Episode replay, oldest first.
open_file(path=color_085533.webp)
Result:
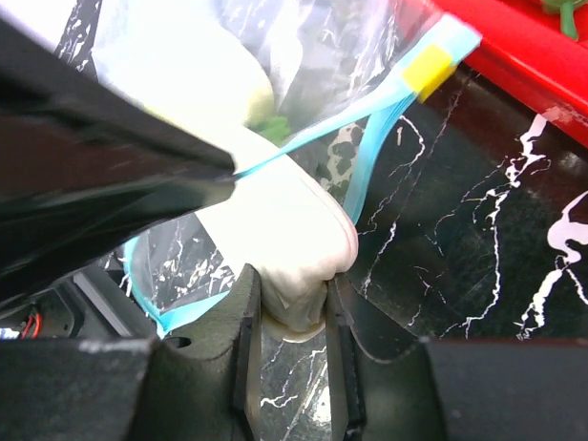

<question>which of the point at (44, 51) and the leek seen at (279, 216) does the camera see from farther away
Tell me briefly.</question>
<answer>Probably the leek seen at (279, 216).</answer>
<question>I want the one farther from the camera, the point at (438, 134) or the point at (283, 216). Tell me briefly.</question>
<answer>The point at (438, 134) is farther.</answer>
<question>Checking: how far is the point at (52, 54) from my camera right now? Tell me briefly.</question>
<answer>6.8 cm from the camera.</answer>
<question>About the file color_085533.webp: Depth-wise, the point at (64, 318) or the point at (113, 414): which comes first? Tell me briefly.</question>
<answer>It's the point at (113, 414).</answer>
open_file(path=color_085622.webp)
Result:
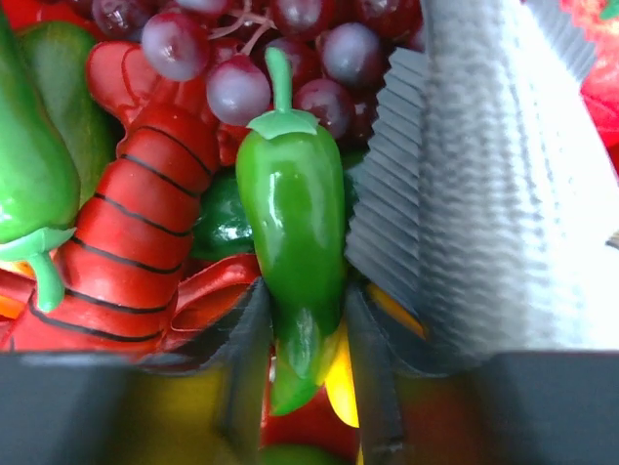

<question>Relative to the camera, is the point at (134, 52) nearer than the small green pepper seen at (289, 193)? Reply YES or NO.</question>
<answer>NO.</answer>
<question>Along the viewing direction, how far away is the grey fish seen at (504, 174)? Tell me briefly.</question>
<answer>Around 9.9 cm.</answer>
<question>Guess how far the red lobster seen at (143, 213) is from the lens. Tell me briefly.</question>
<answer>12.1 cm from the camera.</answer>
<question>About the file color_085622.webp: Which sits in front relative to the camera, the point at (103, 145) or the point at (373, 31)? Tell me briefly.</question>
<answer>The point at (373, 31).</answer>
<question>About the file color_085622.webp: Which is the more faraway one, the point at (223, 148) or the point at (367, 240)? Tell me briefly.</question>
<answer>The point at (223, 148) sits farther back.</answer>
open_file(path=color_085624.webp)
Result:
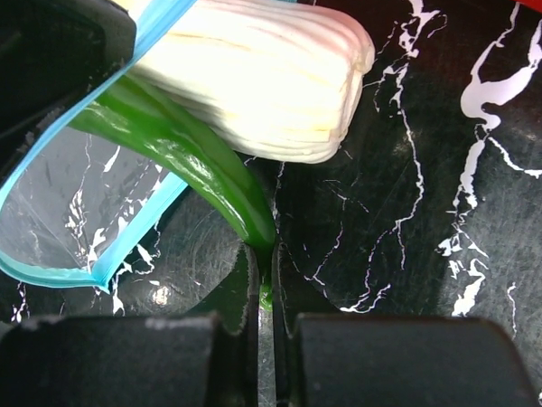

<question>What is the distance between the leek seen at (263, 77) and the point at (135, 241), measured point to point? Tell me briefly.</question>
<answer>Looks like 12.3 cm.</answer>
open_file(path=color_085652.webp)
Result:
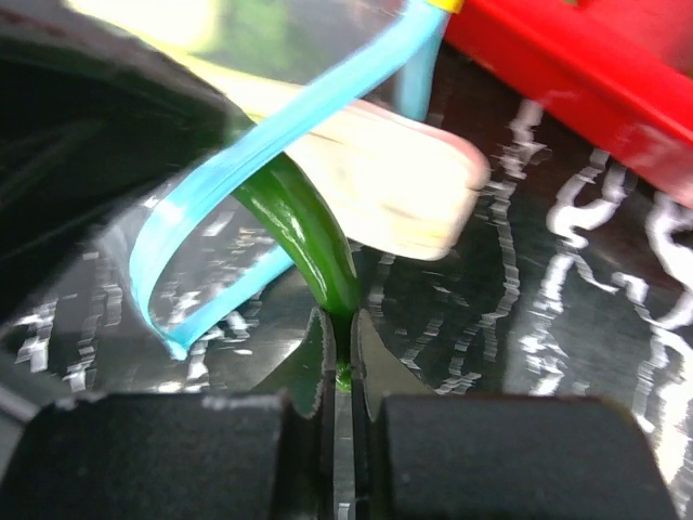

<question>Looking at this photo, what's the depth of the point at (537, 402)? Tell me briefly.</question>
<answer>Looks like 3.4 cm.</answer>
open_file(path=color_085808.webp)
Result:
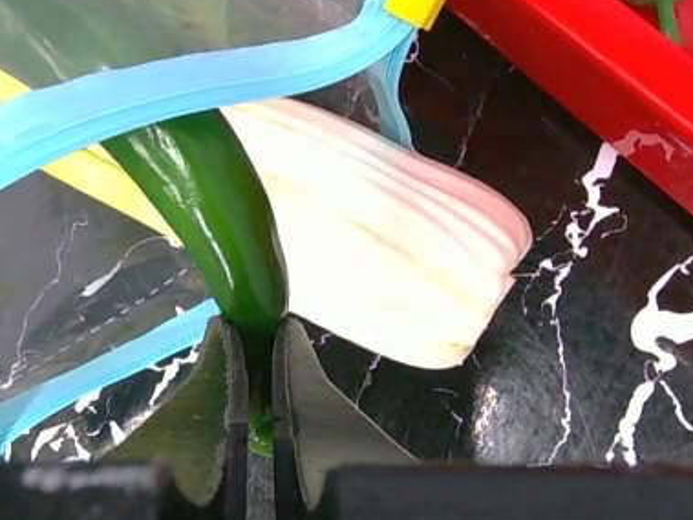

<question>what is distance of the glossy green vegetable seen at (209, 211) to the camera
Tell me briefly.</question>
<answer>I'd estimate 12.4 cm.</answer>
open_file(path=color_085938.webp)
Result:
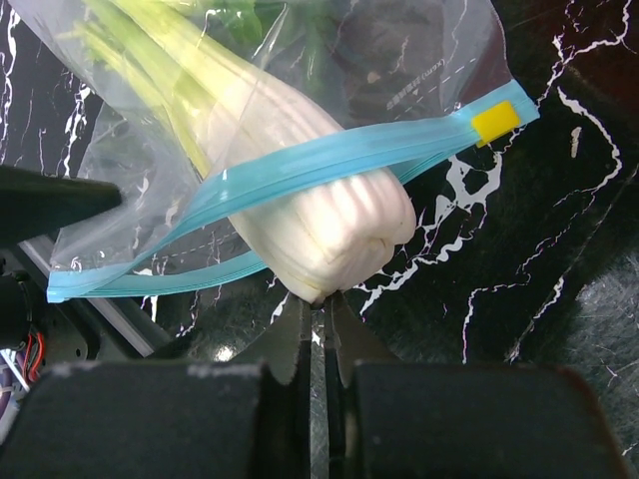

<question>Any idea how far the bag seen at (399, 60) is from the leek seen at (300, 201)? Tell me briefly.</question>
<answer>10.1 cm or so.</answer>
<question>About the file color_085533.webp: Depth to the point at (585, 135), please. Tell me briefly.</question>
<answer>The camera is 14.4 cm from the point at (585, 135).</answer>
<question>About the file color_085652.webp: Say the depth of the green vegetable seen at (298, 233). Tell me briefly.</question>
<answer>That's 12.2 cm.</answer>
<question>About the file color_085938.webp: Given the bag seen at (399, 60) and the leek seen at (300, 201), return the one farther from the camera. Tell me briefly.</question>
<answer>The bag sits farther back.</answer>
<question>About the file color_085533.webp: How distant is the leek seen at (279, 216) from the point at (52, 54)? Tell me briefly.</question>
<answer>It's about 8.0 cm.</answer>
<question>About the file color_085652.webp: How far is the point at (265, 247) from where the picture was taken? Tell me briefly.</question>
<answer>23.3 cm or so.</answer>
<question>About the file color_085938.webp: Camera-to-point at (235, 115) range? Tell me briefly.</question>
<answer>Roughly 14.5 cm from the viewpoint.</answer>
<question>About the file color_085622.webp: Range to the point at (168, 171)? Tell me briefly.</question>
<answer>Roughly 12.6 cm.</answer>
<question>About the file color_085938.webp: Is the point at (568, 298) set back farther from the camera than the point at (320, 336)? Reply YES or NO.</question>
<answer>NO.</answer>
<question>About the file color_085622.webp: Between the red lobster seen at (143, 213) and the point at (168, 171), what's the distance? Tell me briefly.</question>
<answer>approx 1.6 cm</answer>
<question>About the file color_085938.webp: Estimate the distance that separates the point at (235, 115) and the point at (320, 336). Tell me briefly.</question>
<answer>~11.7 cm</answer>
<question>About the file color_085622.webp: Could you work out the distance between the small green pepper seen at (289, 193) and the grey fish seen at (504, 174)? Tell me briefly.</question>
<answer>Estimated: 5.7 cm.</answer>
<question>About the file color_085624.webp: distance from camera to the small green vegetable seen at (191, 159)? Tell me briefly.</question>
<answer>It's about 11.7 cm away.</answer>
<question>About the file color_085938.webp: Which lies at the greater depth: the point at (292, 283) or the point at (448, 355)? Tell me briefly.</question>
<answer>The point at (448, 355) is the more distant one.</answer>
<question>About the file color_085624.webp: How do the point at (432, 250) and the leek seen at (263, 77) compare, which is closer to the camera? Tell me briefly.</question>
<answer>Pretty sure it's the leek seen at (263, 77).</answer>
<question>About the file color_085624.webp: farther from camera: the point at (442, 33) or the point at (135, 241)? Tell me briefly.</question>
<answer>The farther one is the point at (135, 241).</answer>
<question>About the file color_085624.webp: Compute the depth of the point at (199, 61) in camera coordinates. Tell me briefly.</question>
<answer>The depth is 12.0 cm.</answer>
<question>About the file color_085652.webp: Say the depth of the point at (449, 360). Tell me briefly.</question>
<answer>20.3 cm, roughly.</answer>
